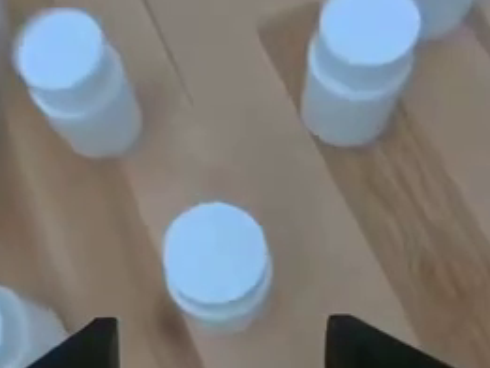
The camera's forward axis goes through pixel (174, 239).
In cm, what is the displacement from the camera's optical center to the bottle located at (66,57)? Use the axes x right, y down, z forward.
(-4.1, -7.0, 23.2)
